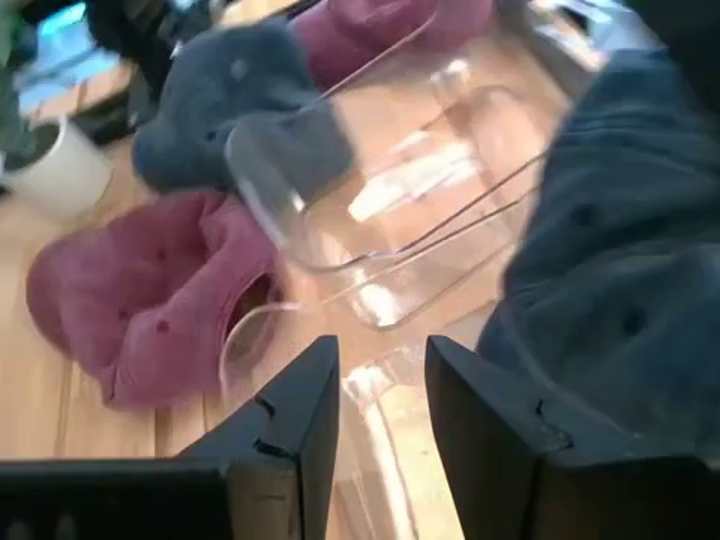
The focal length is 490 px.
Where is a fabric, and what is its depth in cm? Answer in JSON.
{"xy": [239, 75], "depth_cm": 43.6}
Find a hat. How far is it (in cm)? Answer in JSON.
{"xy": [143, 284], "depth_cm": 43.2}
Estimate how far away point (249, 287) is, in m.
0.38
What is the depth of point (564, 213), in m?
0.19
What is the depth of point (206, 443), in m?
0.06
